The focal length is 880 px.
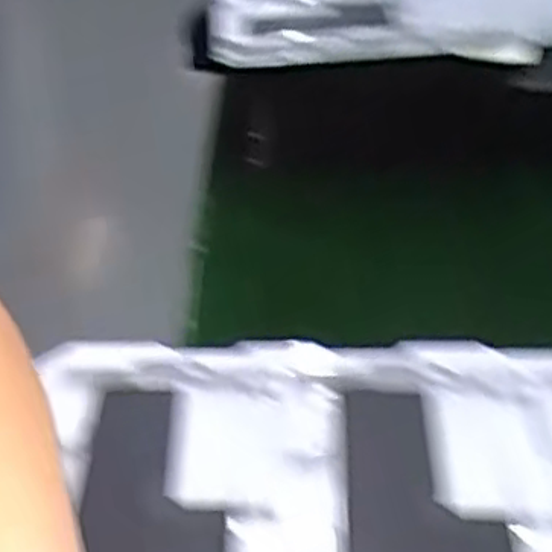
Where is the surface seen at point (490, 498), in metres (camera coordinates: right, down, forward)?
(0.078, 0.082, 0.336)

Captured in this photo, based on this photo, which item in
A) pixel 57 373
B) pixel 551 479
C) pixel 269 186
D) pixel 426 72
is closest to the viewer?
pixel 551 479

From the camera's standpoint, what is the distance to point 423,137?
64.1cm

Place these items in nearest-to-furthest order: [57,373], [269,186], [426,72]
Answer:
[57,373] → [426,72] → [269,186]

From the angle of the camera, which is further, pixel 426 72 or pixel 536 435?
pixel 426 72

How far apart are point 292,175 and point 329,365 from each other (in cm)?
31.9

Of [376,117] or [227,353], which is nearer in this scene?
[227,353]

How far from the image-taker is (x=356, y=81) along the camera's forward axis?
2.004 ft

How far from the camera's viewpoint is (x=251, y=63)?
61.6 centimetres

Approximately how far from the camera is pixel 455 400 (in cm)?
37.5

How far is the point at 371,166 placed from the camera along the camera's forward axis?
66.4 cm

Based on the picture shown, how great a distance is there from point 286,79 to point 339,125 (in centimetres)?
5.0

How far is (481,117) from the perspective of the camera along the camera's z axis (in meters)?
0.631

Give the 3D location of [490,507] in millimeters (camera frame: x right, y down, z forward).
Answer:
(78, 85, 334)

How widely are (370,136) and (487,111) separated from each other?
77 millimetres

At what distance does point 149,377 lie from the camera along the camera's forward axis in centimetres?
38.1

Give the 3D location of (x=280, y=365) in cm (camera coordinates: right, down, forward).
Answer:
(0.2, 3.9, 38.4)

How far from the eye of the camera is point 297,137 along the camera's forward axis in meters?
0.651

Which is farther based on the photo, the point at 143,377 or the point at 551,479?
the point at 143,377

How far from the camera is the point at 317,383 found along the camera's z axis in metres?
0.379

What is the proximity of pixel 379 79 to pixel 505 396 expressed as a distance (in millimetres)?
295

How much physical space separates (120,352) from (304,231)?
1.186 ft

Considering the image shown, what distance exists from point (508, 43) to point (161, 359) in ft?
1.167
